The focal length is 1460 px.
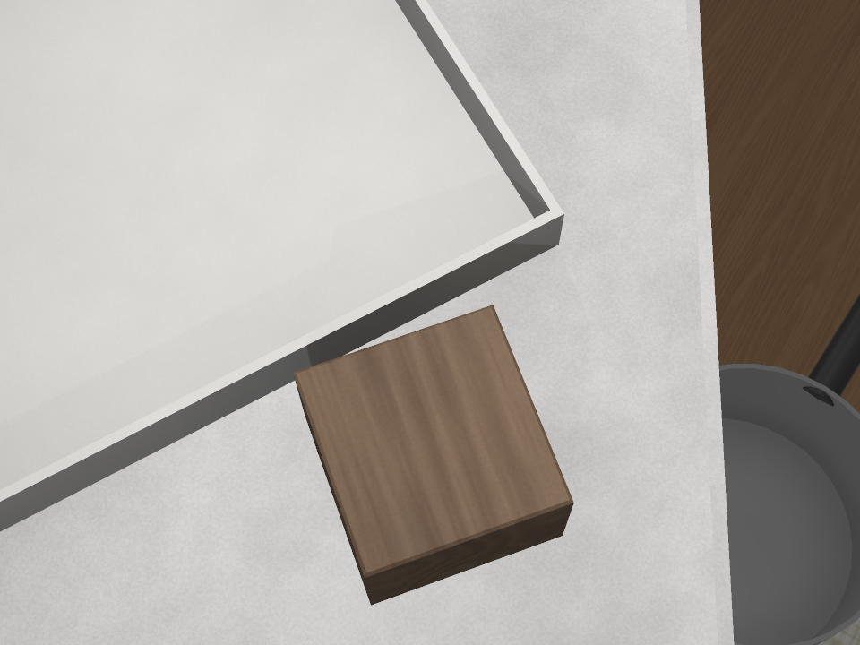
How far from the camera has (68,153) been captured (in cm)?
41.6

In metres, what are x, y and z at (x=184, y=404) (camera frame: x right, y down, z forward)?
(-0.062, 0.021, 0.370)

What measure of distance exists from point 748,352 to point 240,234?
1287 mm

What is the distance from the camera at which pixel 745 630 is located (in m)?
0.91

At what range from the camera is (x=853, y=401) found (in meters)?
1.60

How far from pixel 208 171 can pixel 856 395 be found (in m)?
1.31

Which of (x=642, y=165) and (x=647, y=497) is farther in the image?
(x=642, y=165)

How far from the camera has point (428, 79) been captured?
1.391ft

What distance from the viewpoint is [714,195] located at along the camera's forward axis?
1.70 meters

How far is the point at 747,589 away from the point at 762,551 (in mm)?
26

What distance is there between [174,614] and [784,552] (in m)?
0.63

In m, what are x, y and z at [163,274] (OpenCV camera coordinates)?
(-0.073, -0.013, 0.402)

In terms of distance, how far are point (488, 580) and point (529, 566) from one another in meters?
0.01

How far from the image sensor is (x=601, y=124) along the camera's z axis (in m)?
0.42

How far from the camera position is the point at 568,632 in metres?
0.37

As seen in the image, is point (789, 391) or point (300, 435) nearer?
point (300, 435)

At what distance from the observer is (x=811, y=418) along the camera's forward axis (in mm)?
906

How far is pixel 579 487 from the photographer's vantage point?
383 millimetres

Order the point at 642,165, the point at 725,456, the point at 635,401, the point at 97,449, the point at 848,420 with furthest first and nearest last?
the point at 725,456
the point at 848,420
the point at 642,165
the point at 635,401
the point at 97,449

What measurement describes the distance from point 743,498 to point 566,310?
57.2 centimetres

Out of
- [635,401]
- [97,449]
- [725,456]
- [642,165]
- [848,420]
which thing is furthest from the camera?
[725,456]

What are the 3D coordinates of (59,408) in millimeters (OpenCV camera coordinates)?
(-98, 23, 388)
